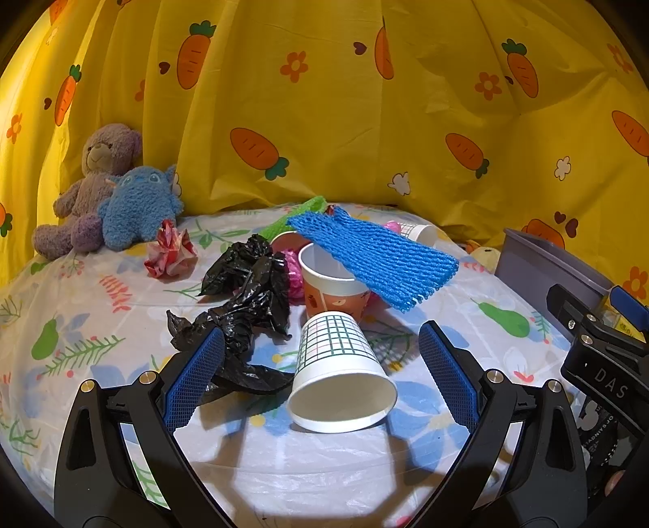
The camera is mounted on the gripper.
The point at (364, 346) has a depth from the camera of 15 centimetres.
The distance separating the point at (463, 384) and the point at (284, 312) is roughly 18 centimetres.
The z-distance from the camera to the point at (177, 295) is 27 centimetres.
